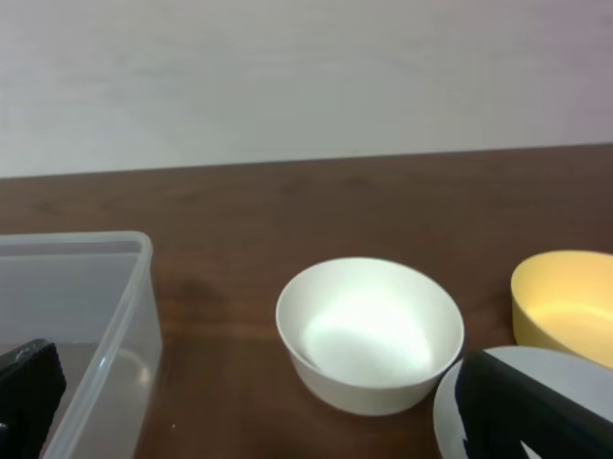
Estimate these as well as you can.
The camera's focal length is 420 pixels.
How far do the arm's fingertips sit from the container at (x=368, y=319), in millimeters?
252 mm
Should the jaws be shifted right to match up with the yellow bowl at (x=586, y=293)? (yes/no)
yes
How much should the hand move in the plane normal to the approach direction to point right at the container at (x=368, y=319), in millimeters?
right 90 mm and down 130 mm
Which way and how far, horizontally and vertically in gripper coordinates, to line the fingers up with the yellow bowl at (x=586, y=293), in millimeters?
right 256 mm and down 106 mm
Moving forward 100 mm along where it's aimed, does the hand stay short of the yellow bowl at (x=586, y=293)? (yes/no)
yes
